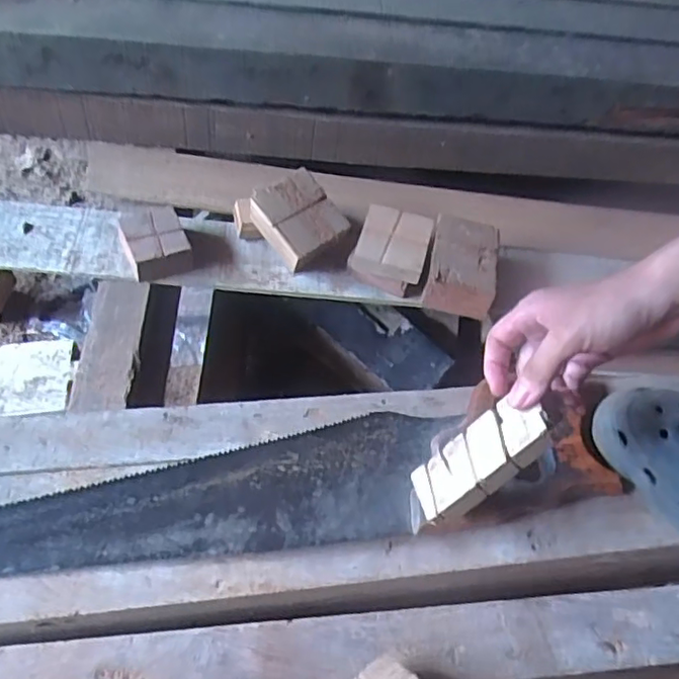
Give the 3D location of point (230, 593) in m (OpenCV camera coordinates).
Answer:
(-0.076, 0.176, 0.435)

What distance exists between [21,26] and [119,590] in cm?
73.0

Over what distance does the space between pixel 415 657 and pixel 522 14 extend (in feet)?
3.188

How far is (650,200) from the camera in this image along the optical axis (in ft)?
3.336

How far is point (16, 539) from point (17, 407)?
54.2 cm

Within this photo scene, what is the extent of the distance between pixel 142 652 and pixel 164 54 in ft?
2.375

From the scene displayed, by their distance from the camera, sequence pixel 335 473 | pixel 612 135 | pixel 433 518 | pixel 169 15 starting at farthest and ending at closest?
pixel 612 135
pixel 169 15
pixel 335 473
pixel 433 518

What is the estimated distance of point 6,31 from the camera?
0.799 m

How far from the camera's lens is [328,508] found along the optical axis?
46.6 centimetres

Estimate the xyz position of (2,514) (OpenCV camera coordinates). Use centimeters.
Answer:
(-24.1, 12.5, 44.9)

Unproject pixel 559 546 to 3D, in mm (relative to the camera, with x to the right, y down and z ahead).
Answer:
(168, 158, 478)

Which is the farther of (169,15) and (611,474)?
(169,15)

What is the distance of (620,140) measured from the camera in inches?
38.02

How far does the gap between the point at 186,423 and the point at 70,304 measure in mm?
712

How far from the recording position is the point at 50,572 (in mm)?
427

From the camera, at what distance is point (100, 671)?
0.401 metres

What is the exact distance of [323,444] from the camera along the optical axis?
50.4 centimetres

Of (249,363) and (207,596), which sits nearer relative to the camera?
(207,596)

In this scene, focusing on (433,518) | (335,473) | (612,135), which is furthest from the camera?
(612,135)

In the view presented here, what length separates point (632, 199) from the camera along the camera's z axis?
3.347ft

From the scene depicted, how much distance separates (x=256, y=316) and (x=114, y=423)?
42.0cm

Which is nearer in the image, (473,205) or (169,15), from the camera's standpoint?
(169,15)

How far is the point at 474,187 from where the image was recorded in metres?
0.991
